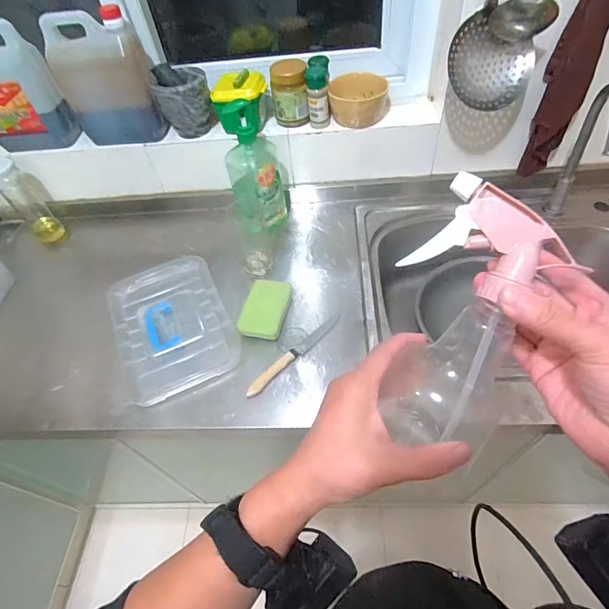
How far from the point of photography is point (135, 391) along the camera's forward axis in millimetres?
641

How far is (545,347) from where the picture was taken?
259 mm

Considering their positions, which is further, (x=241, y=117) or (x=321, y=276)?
(x=321, y=276)

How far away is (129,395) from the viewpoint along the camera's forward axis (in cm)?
63.9

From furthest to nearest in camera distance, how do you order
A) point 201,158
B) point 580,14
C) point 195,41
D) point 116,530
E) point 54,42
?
point 116,530, point 201,158, point 195,41, point 54,42, point 580,14

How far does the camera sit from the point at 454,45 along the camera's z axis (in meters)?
0.631

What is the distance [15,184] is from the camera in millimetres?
843

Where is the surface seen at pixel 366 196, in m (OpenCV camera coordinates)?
(0.150, -0.262, 0.953)

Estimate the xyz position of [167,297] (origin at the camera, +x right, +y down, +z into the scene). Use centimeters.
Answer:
(-26.5, -1.4, 76.1)

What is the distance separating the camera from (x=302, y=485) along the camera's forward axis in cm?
25.7

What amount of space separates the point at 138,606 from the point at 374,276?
61.6 centimetres

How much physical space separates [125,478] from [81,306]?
0.793 meters

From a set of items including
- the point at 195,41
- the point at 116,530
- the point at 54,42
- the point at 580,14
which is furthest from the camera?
the point at 116,530

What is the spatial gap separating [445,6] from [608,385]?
76.3cm

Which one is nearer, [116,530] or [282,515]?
[282,515]

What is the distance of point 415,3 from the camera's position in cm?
69.9

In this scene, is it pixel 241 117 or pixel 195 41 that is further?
pixel 195 41

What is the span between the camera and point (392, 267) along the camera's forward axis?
0.952m

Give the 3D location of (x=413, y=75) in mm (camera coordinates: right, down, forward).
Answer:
(217, -458, 788)

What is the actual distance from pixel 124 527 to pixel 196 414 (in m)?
0.850

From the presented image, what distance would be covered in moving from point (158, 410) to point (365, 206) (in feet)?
1.968

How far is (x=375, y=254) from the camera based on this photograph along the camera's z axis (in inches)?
31.66

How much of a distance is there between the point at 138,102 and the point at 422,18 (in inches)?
22.07
